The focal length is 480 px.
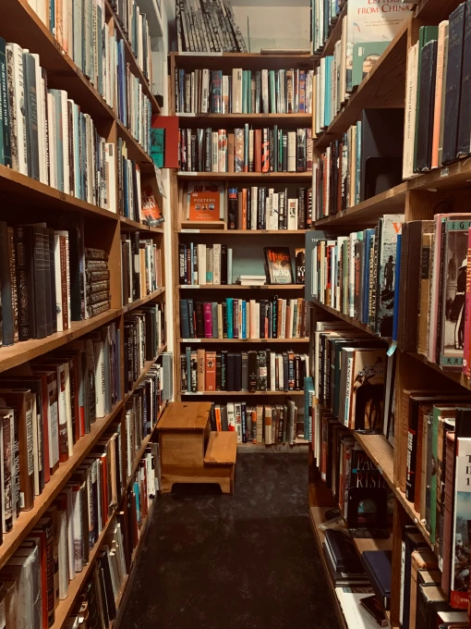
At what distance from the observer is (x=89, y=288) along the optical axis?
1534 mm

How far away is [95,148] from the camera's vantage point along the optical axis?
5.31ft

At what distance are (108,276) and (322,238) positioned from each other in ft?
3.19

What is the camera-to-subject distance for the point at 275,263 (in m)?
3.34

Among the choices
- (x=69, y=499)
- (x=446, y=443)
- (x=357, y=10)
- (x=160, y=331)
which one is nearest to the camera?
(x=446, y=443)

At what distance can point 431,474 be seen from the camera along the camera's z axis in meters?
0.97

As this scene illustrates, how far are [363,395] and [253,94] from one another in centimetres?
234

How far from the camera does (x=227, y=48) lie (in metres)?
3.05

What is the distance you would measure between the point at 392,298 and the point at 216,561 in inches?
59.1

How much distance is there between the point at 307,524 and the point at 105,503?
3.92 feet

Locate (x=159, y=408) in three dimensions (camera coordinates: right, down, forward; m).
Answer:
(-0.44, 0.54, 2.73)

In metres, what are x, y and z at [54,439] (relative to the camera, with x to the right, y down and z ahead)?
(-0.47, 0.33, 1.24)

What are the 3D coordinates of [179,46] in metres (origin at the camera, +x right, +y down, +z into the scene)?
(-0.35, -1.69, 3.06)

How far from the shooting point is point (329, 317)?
235 centimetres

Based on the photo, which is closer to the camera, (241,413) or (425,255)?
(425,255)

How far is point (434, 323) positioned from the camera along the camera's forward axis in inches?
36.2

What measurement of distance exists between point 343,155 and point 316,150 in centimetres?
58

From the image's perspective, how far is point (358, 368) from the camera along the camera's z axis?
1.59 metres

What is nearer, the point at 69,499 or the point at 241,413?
the point at 69,499

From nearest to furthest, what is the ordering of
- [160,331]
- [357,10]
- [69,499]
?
[69,499], [357,10], [160,331]

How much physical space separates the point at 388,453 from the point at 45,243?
3.63 ft

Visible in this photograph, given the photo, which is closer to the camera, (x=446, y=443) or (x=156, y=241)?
(x=446, y=443)

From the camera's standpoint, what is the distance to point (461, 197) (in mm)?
1116
